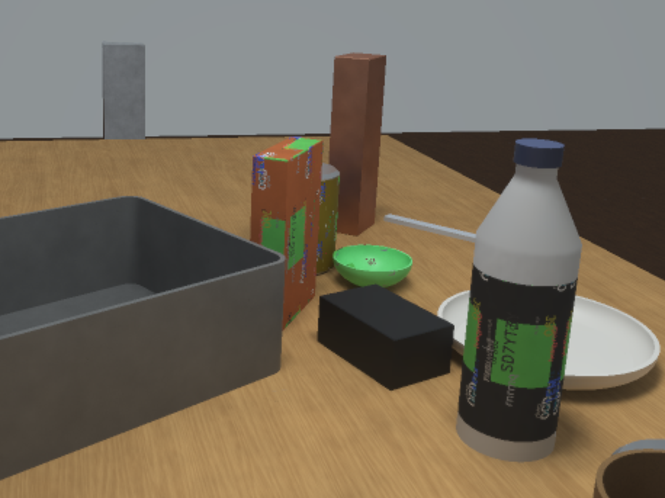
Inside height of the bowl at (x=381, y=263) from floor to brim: 0.023 meters
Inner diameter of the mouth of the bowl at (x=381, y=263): 0.077 meters
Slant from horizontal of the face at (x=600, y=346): 0°
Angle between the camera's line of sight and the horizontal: 19°
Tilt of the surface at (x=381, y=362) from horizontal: 90°
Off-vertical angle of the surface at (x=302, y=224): 0°
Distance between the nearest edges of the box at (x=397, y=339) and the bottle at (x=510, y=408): 0.053 meters
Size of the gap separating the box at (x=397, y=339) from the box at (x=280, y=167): 0.034 meters
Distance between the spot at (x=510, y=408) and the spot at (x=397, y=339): 0.110 meters
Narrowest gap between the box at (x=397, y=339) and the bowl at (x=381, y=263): 0.072 meters
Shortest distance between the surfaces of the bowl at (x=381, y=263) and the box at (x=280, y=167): 0.033 meters
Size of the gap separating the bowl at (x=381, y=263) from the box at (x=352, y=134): 0.113 meters
